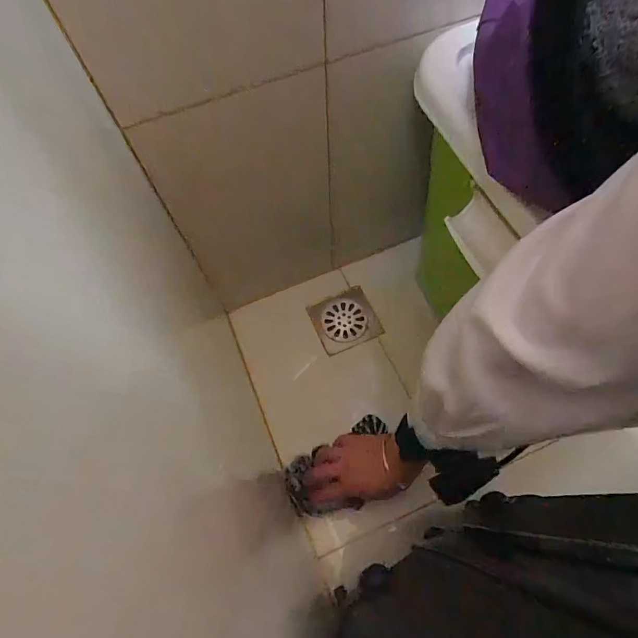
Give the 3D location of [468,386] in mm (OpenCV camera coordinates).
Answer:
(106, 48, 286)

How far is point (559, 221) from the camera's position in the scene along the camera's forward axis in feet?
0.750

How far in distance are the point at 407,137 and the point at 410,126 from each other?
1.8 centimetres

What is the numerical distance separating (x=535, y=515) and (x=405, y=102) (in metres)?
0.459

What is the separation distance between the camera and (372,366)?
0.793 meters

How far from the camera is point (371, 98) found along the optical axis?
0.434 metres

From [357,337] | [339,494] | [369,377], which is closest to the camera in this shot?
[339,494]

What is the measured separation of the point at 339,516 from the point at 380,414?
289 millimetres

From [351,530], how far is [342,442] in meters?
0.115

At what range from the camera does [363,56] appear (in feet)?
1.261

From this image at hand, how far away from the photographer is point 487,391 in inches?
11.00

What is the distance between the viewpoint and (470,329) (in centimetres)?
26.3

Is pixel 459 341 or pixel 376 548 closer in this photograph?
pixel 459 341

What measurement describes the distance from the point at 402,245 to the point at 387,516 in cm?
42.6

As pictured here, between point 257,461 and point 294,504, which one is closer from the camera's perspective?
point 294,504

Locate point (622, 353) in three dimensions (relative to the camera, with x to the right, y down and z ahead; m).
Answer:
(0.147, 0.017, 0.195)

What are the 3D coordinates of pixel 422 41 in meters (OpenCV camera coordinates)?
(0.102, -0.273, 0.396)

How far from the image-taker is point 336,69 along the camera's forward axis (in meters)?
0.387

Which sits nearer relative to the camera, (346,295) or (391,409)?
(346,295)

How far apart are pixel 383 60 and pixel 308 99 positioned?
0.082 metres

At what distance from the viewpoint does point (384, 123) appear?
47.6 cm

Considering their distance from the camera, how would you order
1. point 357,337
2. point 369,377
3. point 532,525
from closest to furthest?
point 532,525, point 357,337, point 369,377

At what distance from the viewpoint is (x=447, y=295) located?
61.1 cm
